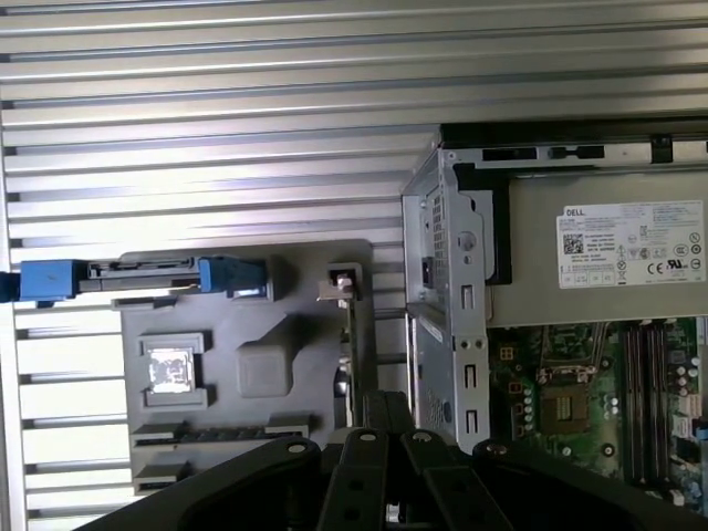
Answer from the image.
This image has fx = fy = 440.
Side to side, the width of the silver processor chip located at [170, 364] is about 3.7 centimeters.
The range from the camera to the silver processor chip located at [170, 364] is 36.1 centimeters.
